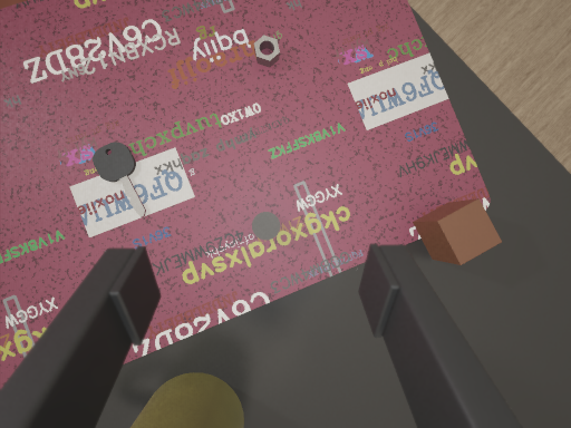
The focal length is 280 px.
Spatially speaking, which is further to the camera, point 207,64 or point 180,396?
point 207,64

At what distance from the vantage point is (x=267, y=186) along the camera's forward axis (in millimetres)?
194

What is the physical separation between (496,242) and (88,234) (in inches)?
10.30

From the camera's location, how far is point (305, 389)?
0.190 m

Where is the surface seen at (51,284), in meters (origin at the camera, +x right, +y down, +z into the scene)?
(-0.154, 0.047, 0.183)

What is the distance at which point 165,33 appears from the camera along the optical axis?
0.638 ft

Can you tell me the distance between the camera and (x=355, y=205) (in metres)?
0.197

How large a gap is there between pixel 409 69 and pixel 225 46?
5.29 inches

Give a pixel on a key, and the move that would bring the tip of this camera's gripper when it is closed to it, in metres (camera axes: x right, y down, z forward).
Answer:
[118, 169], offset (-0.103, -0.049, 0.092)

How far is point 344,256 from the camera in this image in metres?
0.195

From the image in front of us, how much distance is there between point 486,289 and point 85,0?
0.349m

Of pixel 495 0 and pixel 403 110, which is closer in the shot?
pixel 403 110

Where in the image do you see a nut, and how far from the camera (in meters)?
[267,45], 0.194 meters

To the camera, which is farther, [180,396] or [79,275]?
[79,275]

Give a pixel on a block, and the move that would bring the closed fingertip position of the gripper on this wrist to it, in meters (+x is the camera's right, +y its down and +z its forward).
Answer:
(457, 232), offset (0.113, -0.008, 0.075)

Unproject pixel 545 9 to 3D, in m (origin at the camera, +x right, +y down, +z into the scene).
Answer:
(0.823, -0.647, 0.876)

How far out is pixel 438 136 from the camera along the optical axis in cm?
20.3

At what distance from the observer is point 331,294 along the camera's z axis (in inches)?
7.63

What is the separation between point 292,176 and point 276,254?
5.6cm

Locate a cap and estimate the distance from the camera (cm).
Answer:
[265,225], 17.6 cm

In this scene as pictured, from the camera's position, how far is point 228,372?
18.7cm
